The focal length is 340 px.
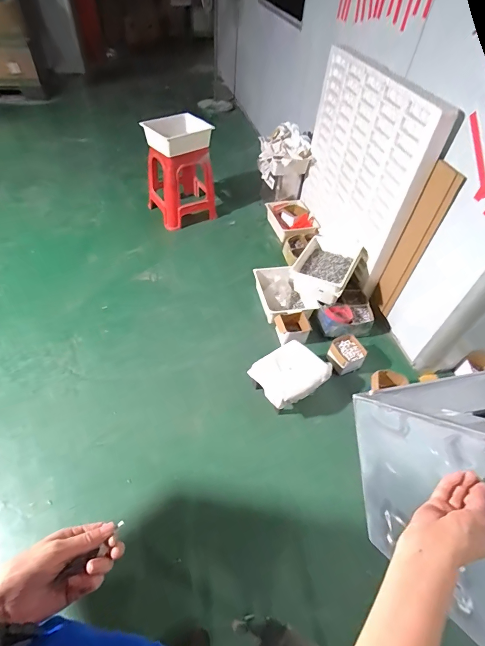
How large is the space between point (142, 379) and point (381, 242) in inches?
55.16

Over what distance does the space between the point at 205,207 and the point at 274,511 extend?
6.629 ft

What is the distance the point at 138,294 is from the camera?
194.3cm

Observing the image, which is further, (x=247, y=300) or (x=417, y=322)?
(x=247, y=300)

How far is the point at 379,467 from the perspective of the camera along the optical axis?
655 mm

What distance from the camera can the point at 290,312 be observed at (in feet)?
5.892

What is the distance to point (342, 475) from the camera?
1296 millimetres

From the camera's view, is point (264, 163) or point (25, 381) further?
point (264, 163)

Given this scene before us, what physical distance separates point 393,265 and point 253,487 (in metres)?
1.260

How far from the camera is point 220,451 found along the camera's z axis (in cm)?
141.3

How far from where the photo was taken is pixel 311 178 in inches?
94.38

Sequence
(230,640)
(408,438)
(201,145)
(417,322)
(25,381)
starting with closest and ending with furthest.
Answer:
(408,438)
(230,640)
(25,381)
(417,322)
(201,145)

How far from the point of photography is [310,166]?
7.719ft

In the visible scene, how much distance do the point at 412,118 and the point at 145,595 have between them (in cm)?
208.3

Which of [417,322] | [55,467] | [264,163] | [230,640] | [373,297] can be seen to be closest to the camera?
[230,640]

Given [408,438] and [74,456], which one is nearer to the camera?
[408,438]

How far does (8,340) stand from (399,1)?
247.4 centimetres

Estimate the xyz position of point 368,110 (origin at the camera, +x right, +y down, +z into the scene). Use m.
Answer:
(0.625, -1.054, 1.702)

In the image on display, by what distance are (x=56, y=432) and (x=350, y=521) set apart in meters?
1.189

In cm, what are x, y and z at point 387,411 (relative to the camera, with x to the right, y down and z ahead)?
(25.6, 15.6, 60.8)

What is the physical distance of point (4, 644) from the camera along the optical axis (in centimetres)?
28.1

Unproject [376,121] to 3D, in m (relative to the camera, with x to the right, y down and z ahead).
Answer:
(0.653, -0.984, 1.676)

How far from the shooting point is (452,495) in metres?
0.429
